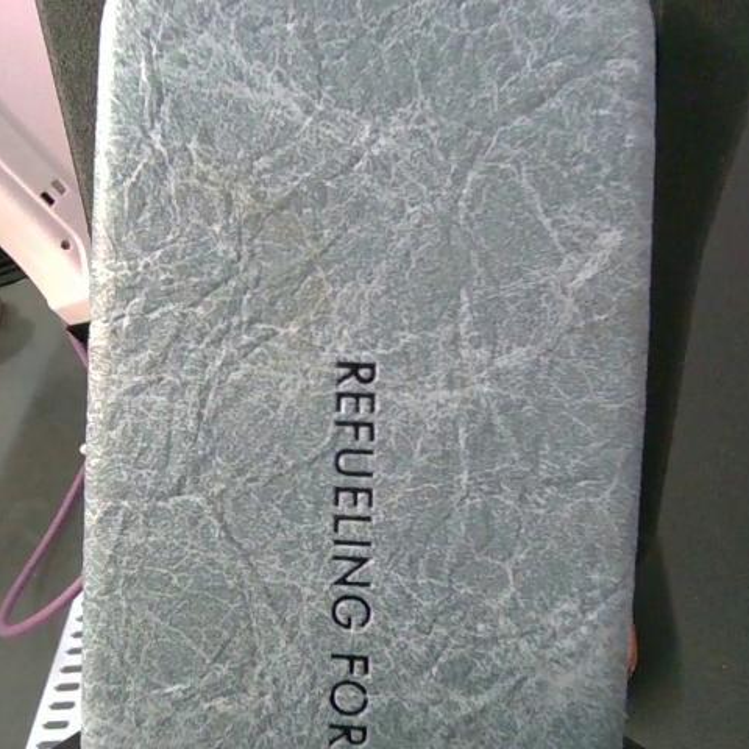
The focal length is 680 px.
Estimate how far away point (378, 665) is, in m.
0.076
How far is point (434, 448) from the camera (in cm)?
7.6
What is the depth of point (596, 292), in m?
0.075
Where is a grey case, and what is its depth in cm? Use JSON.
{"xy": [375, 202], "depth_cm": 7.6}
